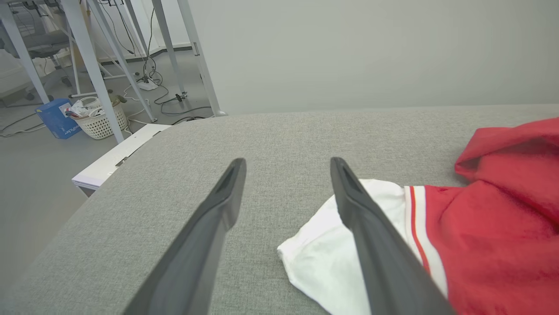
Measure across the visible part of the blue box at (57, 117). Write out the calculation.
True span ≈ 21.1 cm
Edges: (50, 102), (68, 137)
Span in pixels = √((68 - 50)² + (137 - 102)²) = 39 px
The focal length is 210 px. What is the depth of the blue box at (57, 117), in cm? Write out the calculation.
Depth = focal length · true span / span in pixels = 210 · 21.1 / 39 = 113.6 cm
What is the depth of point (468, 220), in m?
0.169
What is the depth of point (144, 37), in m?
2.194
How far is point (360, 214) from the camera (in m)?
0.073
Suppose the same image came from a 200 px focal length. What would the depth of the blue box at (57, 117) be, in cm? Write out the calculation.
Depth = focal length · true span / span in pixels = 200 · 21.1 / 39 = 108.2 cm
